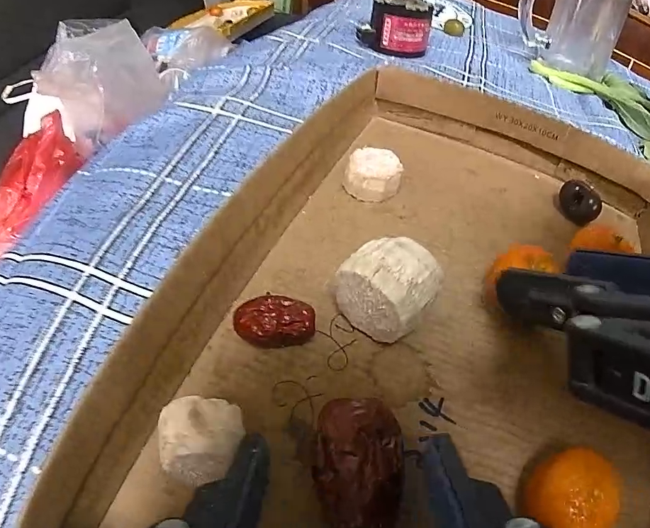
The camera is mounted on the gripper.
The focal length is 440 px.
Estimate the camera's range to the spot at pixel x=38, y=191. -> 49.2cm.
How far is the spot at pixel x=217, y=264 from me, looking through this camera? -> 16.1cm.
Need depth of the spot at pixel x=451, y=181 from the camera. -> 23.9cm.
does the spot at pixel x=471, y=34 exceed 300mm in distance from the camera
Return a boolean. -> True
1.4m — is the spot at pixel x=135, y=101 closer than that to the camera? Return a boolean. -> True
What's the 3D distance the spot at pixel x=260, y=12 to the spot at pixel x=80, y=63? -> 66.4cm.
